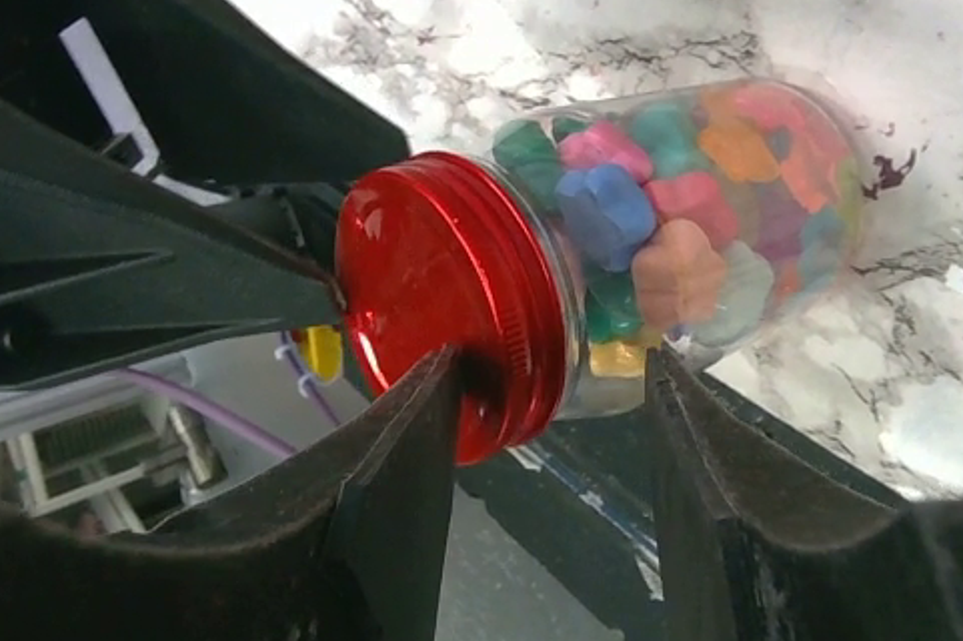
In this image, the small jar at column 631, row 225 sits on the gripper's right.
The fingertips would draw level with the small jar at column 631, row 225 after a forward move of 3cm.
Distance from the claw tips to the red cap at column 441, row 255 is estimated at 3cm.
